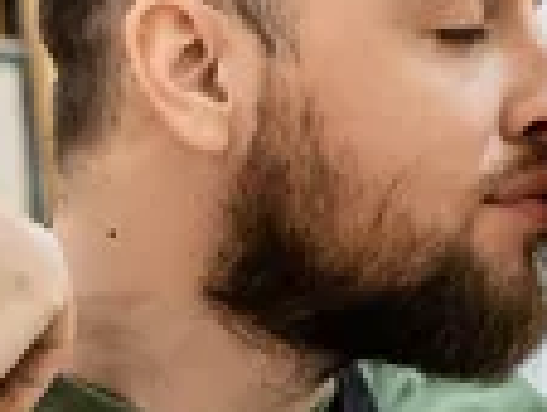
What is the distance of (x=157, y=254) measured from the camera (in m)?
1.65

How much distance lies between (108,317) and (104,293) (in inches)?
0.7

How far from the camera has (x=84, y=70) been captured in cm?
175

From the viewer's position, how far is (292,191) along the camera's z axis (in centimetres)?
163

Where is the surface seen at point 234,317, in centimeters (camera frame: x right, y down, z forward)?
(-2, 7, 164)

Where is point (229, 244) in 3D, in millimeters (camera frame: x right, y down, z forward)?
(-28, 25, 1643)

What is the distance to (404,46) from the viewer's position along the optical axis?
163 centimetres

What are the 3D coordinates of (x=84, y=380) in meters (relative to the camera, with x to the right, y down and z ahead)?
(-0.12, 0.11, 1.64)

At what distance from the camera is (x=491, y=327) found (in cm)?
162

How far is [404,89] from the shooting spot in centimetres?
161

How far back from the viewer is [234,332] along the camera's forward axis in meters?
1.65

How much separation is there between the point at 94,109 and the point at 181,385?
0.68 ft

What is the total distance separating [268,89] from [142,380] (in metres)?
0.21

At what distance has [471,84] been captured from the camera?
1.62 m

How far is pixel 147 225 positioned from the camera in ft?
5.46
